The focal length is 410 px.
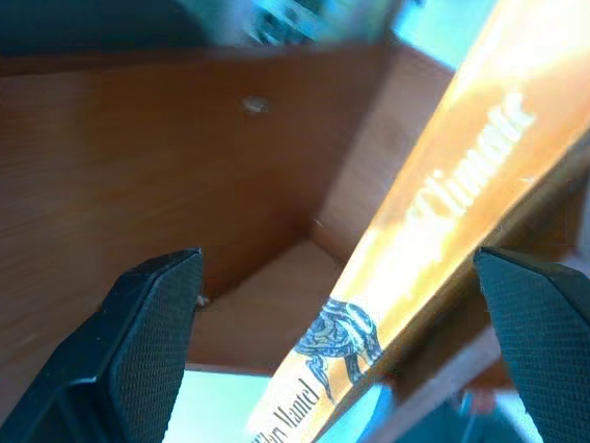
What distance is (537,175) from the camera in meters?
0.098

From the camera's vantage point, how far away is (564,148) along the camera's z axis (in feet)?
0.306

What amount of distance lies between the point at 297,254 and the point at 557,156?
0.920 feet

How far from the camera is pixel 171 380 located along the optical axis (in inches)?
3.22

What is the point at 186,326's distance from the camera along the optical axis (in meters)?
0.094

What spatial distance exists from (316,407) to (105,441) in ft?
0.349

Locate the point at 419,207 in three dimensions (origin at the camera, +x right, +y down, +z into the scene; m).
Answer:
(0.035, -0.004, 0.114)

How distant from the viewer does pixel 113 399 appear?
2.39 inches

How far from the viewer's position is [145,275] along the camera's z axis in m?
0.080

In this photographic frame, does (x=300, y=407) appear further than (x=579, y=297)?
Yes

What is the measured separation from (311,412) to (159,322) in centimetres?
10.3

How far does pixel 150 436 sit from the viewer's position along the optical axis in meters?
0.071

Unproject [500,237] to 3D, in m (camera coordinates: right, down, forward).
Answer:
(0.061, 0.005, 0.120)

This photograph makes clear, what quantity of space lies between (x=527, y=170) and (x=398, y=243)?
1.55 inches

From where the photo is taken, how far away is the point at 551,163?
0.314ft

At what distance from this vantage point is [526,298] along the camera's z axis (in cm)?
8.3

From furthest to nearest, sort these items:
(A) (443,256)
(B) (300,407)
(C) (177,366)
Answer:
(B) (300,407), (A) (443,256), (C) (177,366)

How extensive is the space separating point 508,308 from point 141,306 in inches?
3.04

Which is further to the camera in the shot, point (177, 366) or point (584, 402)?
point (177, 366)

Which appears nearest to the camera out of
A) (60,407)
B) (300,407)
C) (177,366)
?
(60,407)

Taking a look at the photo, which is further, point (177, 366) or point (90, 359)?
point (177, 366)

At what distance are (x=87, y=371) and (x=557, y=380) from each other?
7.8 cm

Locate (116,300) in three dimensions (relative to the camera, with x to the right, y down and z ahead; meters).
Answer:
(-0.032, 0.014, 0.074)
